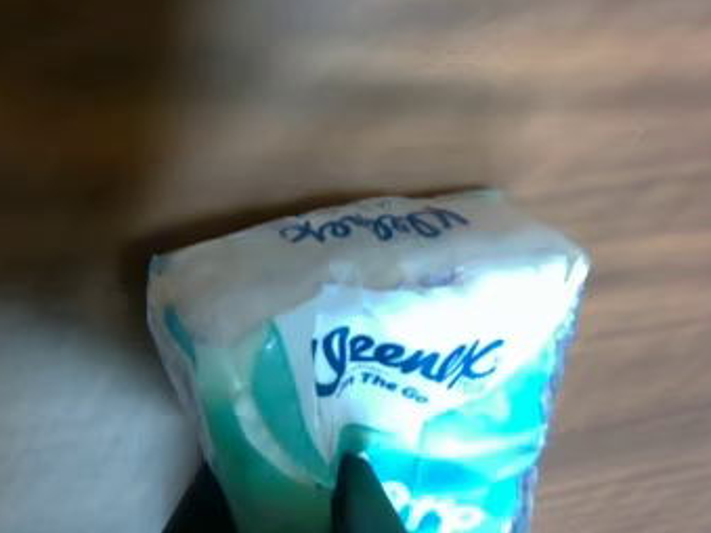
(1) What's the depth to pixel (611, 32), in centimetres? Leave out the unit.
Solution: 9.8
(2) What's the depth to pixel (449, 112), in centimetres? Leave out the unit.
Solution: 9.5
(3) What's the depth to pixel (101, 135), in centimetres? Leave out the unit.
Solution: 8.1
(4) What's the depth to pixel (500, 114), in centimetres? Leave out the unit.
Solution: 9.8
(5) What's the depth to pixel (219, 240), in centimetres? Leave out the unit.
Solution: 9.0
